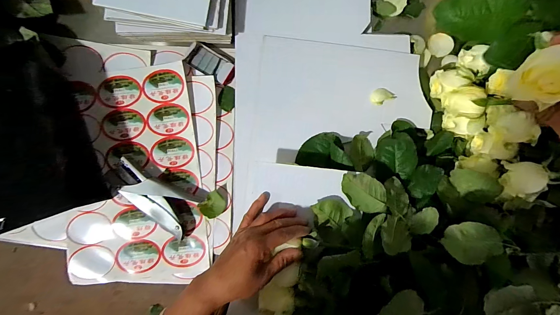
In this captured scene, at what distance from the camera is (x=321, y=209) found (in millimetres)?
370

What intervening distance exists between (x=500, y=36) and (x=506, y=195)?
0.222 m

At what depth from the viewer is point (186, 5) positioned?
1.898ft

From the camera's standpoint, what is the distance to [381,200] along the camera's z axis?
14.67 inches

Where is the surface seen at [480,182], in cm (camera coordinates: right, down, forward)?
(28.7, 3.6, 38.4)

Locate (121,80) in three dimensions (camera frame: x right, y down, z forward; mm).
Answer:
(-256, -124, 435)

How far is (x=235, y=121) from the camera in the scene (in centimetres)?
42.9

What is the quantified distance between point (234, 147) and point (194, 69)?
143 millimetres

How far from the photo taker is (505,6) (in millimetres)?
254

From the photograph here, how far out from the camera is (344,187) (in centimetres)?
37.7

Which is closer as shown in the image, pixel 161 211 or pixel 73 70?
pixel 161 211

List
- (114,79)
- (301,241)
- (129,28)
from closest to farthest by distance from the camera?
(301,241), (129,28), (114,79)

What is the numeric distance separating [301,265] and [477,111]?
1.048 ft

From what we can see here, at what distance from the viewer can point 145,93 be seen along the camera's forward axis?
0.432 metres

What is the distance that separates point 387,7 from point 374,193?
1.010 ft

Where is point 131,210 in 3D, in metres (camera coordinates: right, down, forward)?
(-0.239, 0.085, 0.431)

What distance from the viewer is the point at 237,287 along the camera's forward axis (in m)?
0.310

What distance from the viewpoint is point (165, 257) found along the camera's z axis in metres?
0.438

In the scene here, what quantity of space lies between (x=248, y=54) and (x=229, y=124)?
11.4 centimetres

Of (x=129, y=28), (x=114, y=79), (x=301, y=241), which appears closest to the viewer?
(x=301, y=241)

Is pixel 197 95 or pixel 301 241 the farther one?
pixel 197 95

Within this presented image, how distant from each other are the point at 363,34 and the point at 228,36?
0.214 metres

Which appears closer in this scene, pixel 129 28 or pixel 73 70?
pixel 129 28
